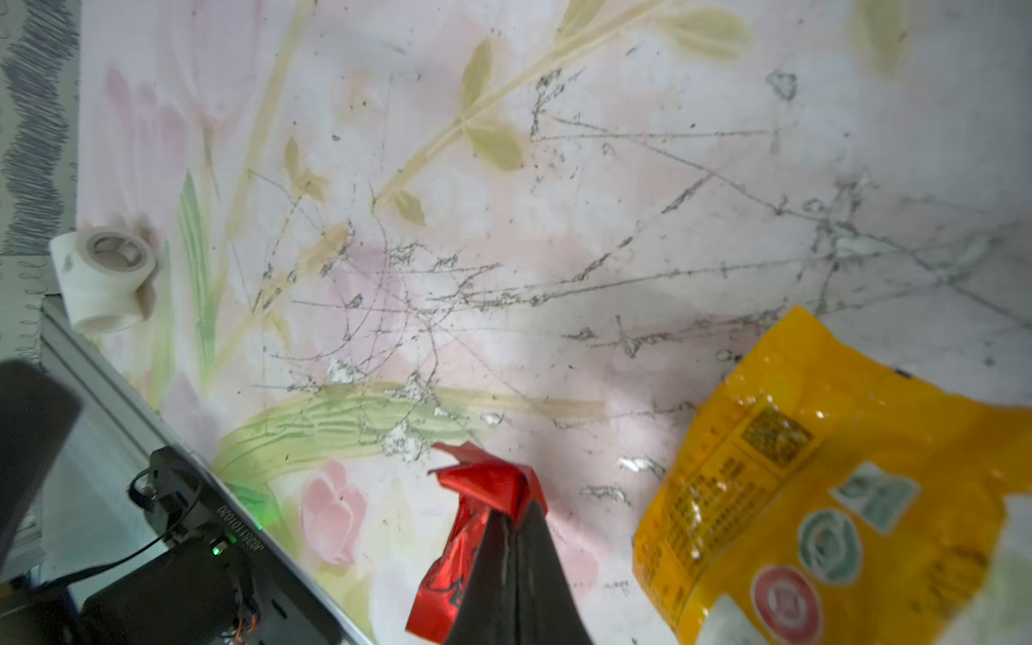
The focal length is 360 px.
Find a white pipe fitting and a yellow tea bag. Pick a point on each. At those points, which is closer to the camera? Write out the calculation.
White pipe fitting: pixel (103, 272), depth ≈ 23.1 cm
Yellow tea bag: pixel (810, 474), depth ≈ 8.7 cm
Comparison: 8.7 < 23.1
Closer: yellow tea bag
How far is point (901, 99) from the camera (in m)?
0.101
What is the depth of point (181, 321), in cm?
24.7
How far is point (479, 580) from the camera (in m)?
0.068
